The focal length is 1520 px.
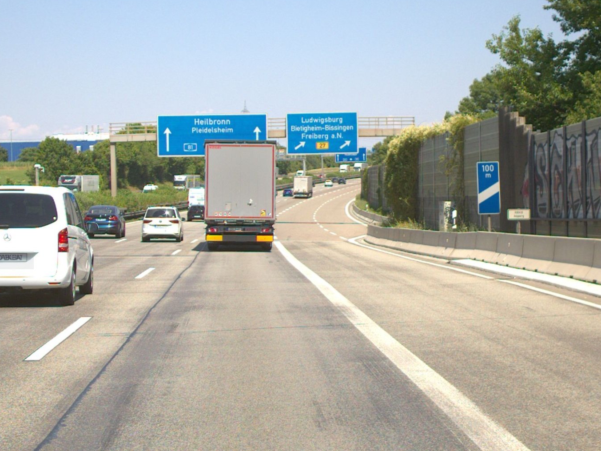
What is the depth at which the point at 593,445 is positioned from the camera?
10040 mm

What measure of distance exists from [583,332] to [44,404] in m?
8.99

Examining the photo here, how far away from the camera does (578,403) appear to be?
1206 centimetres

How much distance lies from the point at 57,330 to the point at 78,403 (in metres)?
7.09

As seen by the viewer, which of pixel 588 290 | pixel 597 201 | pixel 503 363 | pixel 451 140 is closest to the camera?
pixel 503 363

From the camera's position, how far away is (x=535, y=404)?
12127 mm

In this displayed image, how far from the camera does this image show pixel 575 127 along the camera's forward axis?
140 feet

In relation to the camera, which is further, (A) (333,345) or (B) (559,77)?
(B) (559,77)

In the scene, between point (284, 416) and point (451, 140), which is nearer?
point (284, 416)

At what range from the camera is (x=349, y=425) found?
10.7m

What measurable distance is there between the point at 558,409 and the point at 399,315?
10.00m

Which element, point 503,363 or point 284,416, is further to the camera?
point 503,363

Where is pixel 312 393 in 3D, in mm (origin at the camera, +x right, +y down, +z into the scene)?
(98, 1381, 12555)

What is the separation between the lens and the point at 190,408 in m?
11.6

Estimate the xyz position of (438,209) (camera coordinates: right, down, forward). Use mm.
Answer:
(6152, -710, 68210)

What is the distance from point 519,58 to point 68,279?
28.4 m

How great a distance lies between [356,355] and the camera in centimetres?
1609

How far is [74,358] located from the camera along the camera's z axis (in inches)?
608

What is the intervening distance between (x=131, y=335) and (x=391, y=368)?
447 cm

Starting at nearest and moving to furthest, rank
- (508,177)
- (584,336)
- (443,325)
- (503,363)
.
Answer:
1. (503,363)
2. (584,336)
3. (443,325)
4. (508,177)

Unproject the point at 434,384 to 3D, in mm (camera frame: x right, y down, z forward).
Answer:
(1168, 1379, 13323)

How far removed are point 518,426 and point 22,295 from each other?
12149 mm

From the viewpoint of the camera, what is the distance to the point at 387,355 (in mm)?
16007
